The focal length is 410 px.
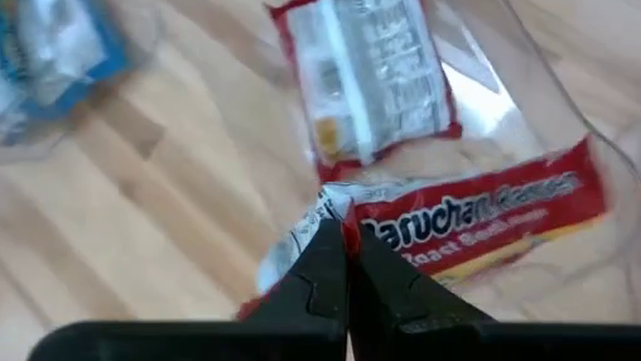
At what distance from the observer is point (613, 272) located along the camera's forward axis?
260 mm

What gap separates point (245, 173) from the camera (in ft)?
1.13

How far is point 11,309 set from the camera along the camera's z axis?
1.493 feet

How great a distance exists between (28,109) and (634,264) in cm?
49.9

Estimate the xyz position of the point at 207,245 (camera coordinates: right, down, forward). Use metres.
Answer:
(-0.100, 0.057, 0.361)

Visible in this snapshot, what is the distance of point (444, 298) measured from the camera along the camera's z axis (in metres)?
0.07

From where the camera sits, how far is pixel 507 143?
0.909ft

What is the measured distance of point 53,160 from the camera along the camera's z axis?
423mm

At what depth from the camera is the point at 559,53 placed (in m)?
0.26

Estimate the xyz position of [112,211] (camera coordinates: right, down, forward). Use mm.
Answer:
(-206, 31, 398)

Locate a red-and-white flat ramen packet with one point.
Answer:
[471, 213]

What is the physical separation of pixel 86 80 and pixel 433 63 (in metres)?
0.31

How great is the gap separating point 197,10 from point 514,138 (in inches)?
10.99

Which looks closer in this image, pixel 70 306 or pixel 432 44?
pixel 432 44

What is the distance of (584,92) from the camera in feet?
0.86

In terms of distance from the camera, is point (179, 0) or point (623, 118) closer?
point (623, 118)

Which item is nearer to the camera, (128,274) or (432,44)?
(432,44)

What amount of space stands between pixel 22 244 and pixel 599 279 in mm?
542
